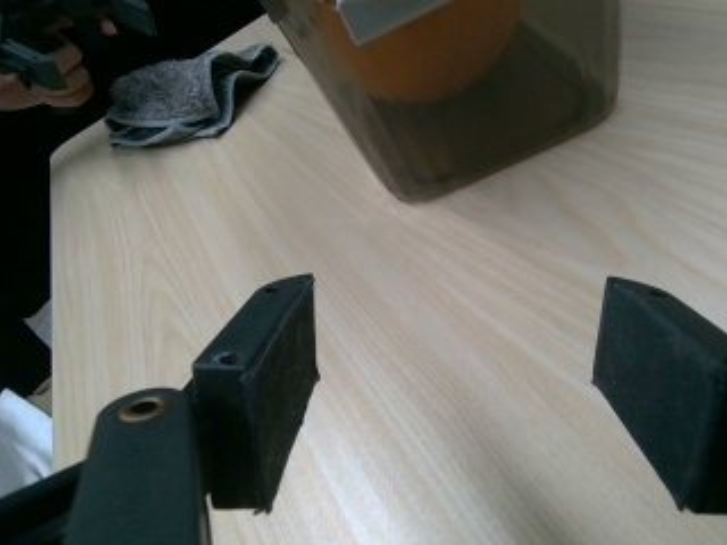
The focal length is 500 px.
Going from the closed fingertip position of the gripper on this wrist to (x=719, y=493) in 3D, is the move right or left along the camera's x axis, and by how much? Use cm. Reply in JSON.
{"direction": "right", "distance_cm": 3.2}

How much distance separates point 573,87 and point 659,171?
5.4 cm

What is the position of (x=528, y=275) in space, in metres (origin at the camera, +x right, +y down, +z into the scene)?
(0.065, 0.001, 0.190)

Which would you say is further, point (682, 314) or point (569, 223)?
point (569, 223)

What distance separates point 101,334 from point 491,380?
23.1 cm

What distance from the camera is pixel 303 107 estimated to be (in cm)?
38.9

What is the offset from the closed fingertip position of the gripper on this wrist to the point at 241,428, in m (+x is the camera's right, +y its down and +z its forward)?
(-0.036, 0.015, -0.040)

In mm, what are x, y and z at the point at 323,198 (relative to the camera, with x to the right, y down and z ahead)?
(-22, -43, 290)

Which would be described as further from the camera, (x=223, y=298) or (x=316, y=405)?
(x=223, y=298)

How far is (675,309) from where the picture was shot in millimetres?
78

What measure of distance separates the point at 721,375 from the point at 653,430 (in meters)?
0.020

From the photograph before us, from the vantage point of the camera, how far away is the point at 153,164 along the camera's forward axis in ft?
1.439

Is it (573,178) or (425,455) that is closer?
(425,455)

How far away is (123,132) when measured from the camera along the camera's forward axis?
0.479 metres

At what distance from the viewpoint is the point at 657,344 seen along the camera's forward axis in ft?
0.251

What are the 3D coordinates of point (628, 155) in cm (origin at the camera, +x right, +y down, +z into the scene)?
(11.8, -5.2, 20.9)

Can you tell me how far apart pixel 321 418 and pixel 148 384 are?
10.4 centimetres

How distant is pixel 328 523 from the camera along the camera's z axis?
16.0 cm

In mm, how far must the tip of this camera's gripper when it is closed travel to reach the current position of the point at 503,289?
88

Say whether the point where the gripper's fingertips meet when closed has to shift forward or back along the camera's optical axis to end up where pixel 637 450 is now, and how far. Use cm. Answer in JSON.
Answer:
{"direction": "forward", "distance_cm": 2.2}

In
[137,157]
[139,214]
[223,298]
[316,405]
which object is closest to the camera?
[316,405]

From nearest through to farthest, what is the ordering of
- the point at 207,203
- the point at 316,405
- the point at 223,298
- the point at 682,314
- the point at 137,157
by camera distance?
the point at 682,314 < the point at 316,405 < the point at 223,298 < the point at 207,203 < the point at 137,157

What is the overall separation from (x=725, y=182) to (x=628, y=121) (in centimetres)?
6.0

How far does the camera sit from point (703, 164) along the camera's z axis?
188 mm

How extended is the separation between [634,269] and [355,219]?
0.140 m

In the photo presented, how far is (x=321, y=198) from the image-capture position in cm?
29.1

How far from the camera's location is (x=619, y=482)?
0.130 meters
